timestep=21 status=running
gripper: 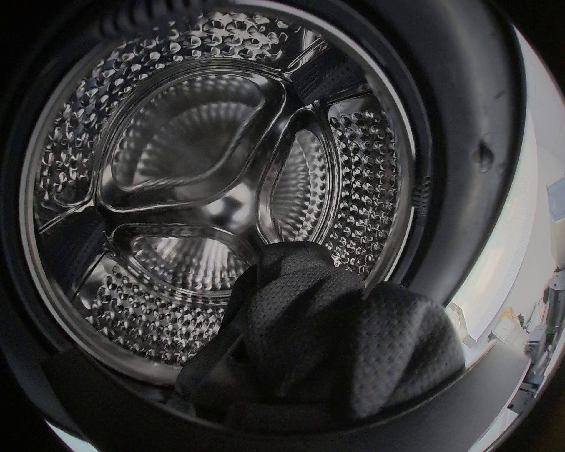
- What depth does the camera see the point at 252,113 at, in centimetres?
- 22.9 cm
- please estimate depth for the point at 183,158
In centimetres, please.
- 20.4 cm
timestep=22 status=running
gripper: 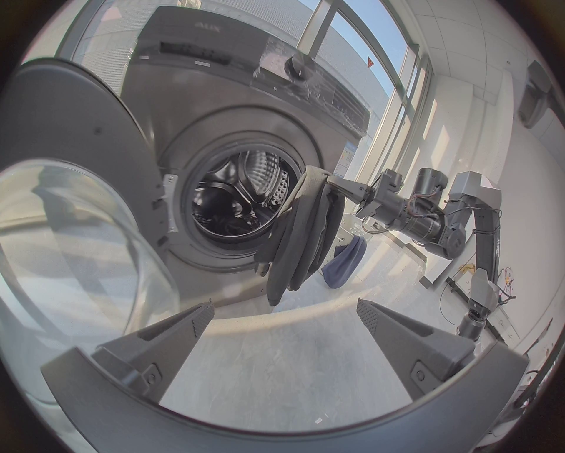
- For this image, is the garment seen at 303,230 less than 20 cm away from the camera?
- No
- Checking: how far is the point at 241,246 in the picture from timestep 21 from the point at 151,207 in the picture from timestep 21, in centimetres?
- 17.7 cm
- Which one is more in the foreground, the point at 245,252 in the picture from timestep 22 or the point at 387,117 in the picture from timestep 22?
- The point at 245,252 in the picture from timestep 22
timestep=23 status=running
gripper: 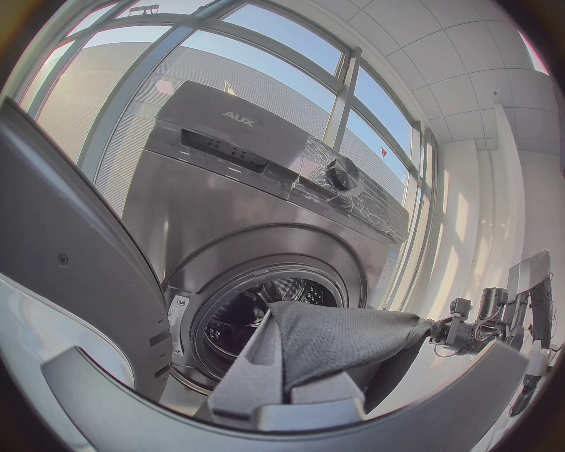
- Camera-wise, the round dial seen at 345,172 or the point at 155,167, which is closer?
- The point at 155,167
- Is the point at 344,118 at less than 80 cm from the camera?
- No
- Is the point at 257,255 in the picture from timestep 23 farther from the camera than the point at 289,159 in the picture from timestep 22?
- No
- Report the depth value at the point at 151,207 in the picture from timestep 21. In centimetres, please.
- 20.5 cm
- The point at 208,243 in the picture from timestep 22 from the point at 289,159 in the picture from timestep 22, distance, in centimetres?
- 29.0 cm
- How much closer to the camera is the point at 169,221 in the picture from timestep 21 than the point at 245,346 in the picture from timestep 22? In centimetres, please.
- 24.6 cm
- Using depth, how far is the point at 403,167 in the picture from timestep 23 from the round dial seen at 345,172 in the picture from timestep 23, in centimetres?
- 219.6 cm
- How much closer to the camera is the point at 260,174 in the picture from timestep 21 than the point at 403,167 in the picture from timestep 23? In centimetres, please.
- 138.8 cm
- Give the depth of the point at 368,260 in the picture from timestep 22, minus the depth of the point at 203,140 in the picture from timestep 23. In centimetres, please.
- 115.6 cm
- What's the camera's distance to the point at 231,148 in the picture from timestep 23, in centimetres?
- 17.6 cm
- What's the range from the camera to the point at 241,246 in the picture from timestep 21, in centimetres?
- 28.7 cm
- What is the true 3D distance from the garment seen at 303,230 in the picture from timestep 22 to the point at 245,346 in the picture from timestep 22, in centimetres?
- 51.6 cm
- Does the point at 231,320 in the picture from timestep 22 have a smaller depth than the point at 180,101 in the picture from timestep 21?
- No
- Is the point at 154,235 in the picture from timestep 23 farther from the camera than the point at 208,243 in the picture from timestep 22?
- No
